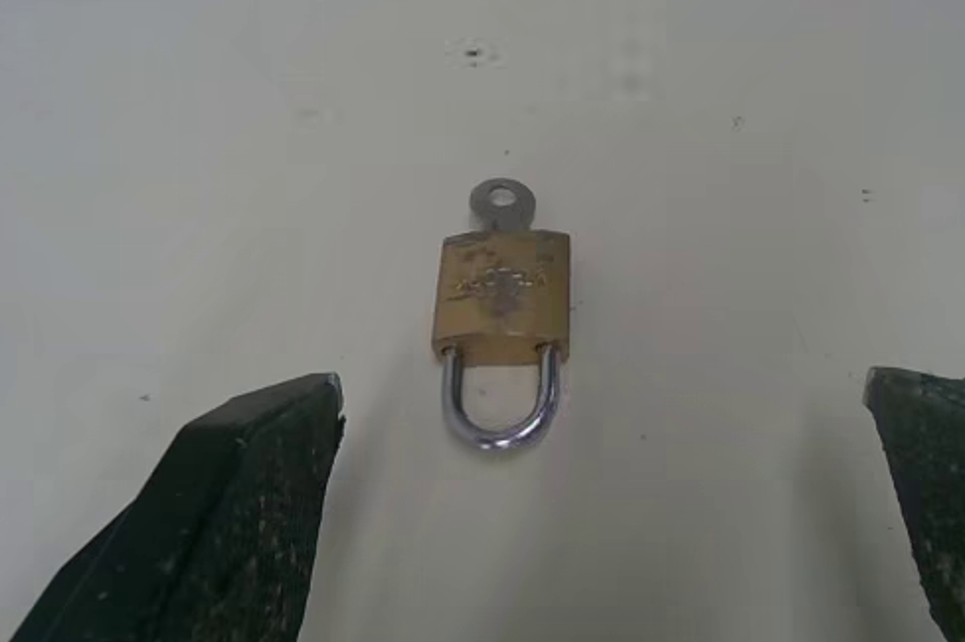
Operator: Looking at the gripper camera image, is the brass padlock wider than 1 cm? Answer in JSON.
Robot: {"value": true}
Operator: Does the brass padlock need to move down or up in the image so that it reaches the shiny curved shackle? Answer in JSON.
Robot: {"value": "down"}
